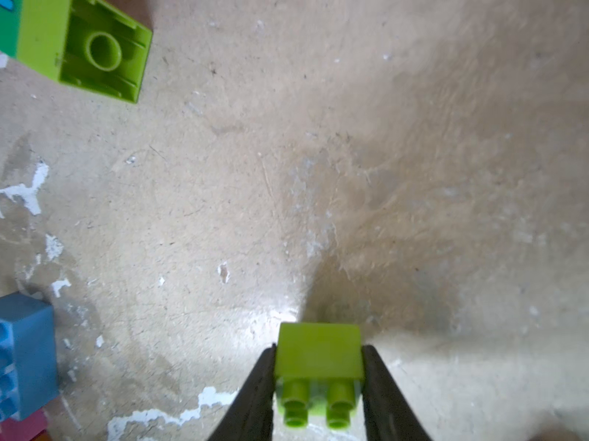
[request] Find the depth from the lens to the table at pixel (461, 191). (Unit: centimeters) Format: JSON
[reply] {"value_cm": 9.0}
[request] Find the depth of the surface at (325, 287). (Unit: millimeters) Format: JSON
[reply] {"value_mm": 113}
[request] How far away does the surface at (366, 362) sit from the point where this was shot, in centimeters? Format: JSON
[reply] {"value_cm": 8.3}
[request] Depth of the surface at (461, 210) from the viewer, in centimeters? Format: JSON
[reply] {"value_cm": 9.1}
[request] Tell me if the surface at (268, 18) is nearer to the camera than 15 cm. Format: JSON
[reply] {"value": true}
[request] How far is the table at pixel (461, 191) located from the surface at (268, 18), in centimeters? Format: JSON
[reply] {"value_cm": 9.9}
